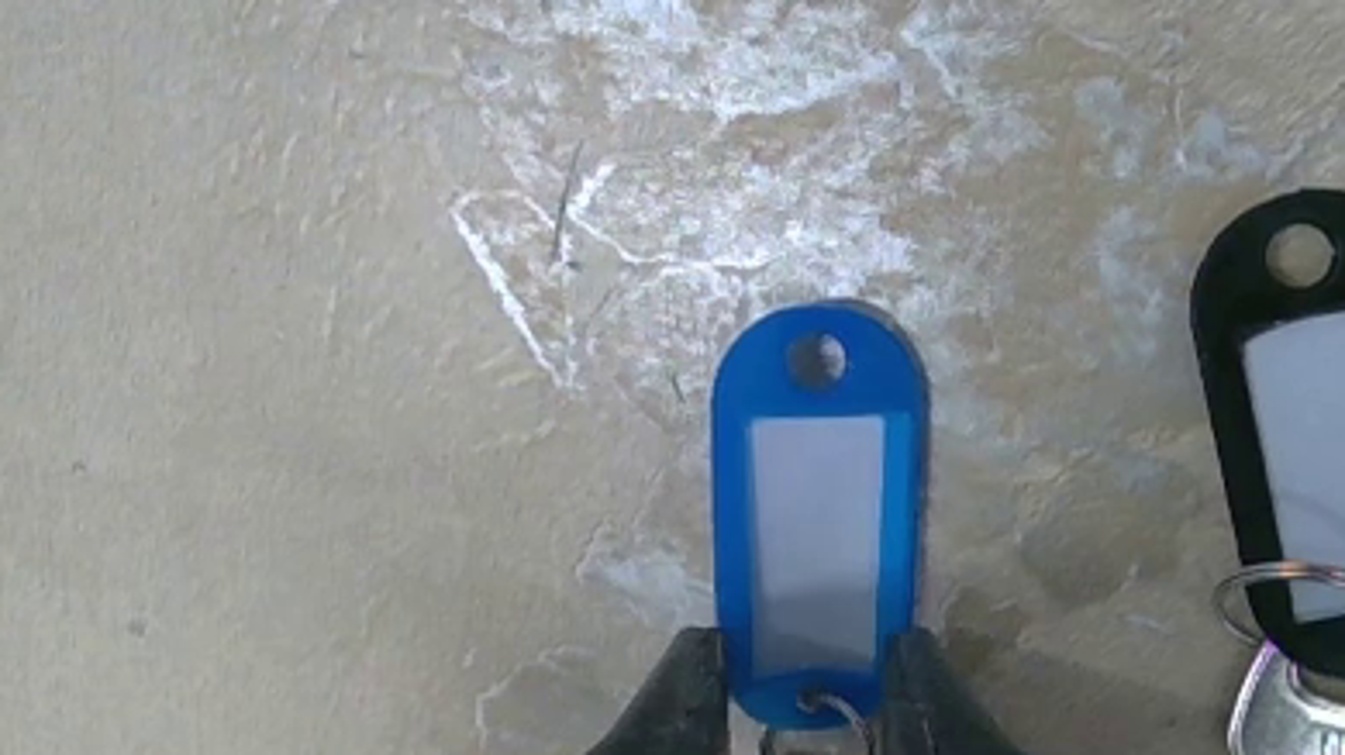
### Sweeping your eyes left to right across the picture, which one do you see second, the black plastic key tag at [1322, 356] or the blue plastic key tag at [822, 384]?
the black plastic key tag

### From the camera's view, a person staring at the black plastic key tag at [1322, 356] hears 'look at the blue plastic key tag at [822, 384]'. Which way do they turn, left or right?
left

